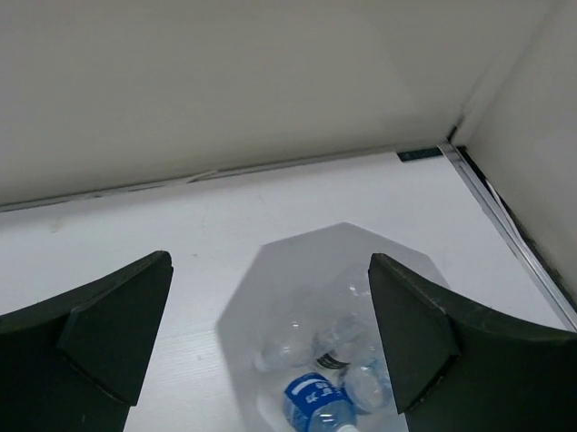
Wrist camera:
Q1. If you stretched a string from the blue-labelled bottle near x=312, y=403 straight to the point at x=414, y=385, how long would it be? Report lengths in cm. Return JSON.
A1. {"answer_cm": 32.2}

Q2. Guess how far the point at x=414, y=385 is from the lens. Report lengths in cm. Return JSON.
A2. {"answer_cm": 9.9}

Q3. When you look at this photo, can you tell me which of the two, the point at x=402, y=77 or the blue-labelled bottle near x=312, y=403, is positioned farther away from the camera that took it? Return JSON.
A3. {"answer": "point at x=402, y=77"}

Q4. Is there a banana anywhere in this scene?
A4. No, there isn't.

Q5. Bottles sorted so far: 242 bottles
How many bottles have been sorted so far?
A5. 242 bottles

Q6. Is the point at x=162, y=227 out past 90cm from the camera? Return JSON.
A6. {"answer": false}

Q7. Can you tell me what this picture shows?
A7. Two dark gripper fingers hang over a white surface, where a pale, angular container holds several clear plastic bottles, one with a blue label.

